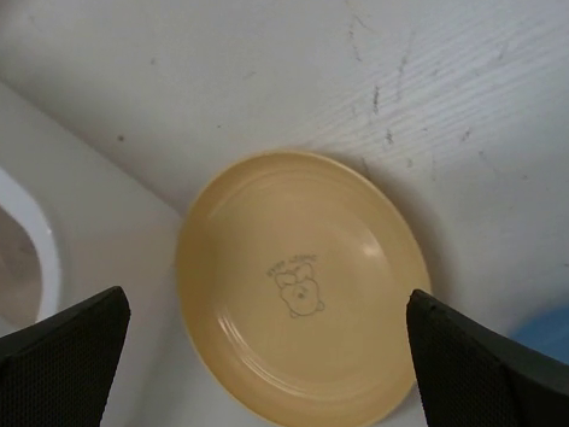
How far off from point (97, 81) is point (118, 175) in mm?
105

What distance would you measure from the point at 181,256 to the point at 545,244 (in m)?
0.25

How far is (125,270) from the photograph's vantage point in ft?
1.02

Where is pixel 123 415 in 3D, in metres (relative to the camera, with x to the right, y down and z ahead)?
(-0.161, 0.202, 0.458)

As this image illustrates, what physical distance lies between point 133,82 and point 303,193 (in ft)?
0.61

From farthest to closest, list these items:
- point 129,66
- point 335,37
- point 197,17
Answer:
point 129,66 > point 197,17 > point 335,37

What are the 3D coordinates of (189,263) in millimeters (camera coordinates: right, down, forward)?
(-74, 39, 367)

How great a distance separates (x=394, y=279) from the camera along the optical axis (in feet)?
0.99

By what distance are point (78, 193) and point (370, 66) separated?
0.651 ft

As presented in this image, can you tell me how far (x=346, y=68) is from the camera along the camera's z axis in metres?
0.31

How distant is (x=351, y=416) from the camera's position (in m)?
0.31

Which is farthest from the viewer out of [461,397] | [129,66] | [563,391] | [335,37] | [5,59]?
[5,59]

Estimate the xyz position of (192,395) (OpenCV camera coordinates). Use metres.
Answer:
(-0.082, 0.162, 0.410)

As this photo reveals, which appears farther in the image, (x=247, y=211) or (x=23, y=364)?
(x=247, y=211)

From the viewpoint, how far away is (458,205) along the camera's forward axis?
280 mm

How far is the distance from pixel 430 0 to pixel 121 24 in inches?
10.06

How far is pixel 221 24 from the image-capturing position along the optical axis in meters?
0.35

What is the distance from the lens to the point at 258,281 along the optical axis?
1.163 feet

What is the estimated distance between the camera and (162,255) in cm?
35.6

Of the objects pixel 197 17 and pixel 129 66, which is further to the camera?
pixel 129 66

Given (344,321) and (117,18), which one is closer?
(344,321)

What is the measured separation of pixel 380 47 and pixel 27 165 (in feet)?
0.74

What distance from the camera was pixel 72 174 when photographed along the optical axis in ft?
1.05
